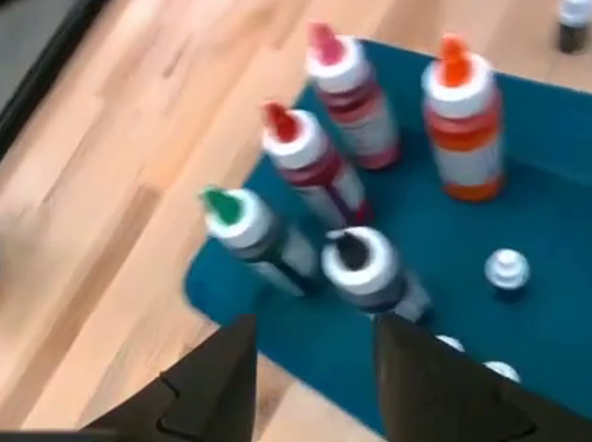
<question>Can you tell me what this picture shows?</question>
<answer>A gripper's dark fingers reach toward several squeeze bottles with colourful tips and a few small white-topped containers on a teal surface over a wooden table.</answer>
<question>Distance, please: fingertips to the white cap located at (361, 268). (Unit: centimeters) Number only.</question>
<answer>11.5</answer>
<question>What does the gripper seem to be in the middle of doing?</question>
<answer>Reaching for a bottle</answer>
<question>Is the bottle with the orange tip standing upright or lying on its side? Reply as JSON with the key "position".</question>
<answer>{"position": "upright"}</answer>
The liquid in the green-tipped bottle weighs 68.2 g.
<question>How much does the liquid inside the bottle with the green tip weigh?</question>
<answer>68.2 g</answer>
